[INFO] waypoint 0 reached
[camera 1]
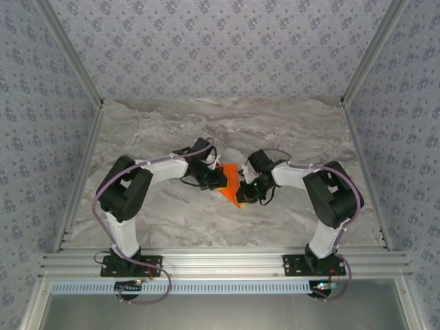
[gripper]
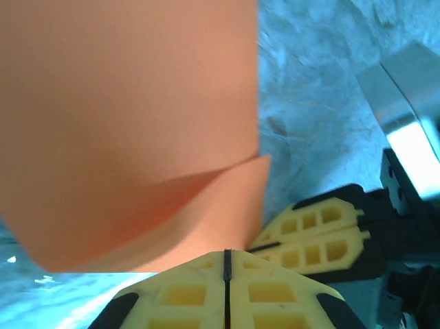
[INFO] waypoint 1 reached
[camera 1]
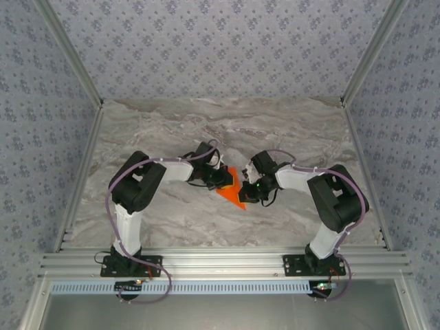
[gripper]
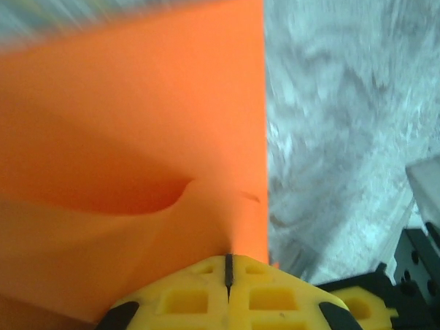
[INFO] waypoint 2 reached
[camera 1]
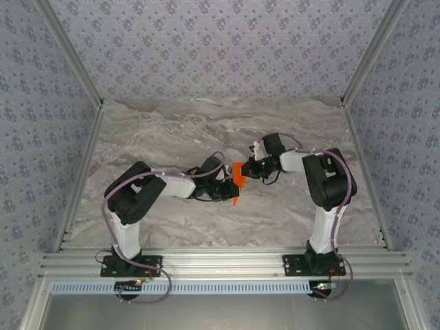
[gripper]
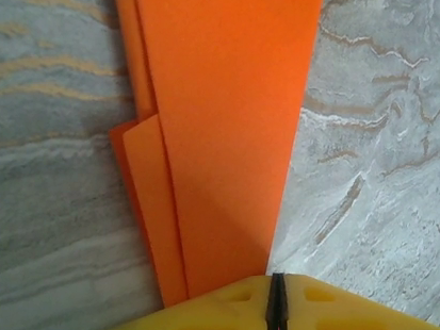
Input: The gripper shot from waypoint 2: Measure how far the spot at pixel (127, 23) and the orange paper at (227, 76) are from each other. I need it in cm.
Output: Around 1.9cm.
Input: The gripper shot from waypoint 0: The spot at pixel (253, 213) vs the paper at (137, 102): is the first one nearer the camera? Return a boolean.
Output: false
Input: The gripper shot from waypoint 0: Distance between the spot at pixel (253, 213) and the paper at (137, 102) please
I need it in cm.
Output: approx 8.7cm
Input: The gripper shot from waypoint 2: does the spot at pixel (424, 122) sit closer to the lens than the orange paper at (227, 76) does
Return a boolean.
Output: false
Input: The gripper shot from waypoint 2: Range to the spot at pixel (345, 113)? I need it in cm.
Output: Its depth is about 10.3cm.
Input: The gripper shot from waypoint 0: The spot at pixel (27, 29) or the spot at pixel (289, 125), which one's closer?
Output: The spot at pixel (27, 29) is the nearer one.
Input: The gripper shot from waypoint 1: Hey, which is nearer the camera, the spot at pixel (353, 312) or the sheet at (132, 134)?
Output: That would be the sheet at (132, 134).
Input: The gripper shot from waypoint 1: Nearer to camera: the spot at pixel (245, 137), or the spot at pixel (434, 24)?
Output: It's the spot at pixel (245, 137).
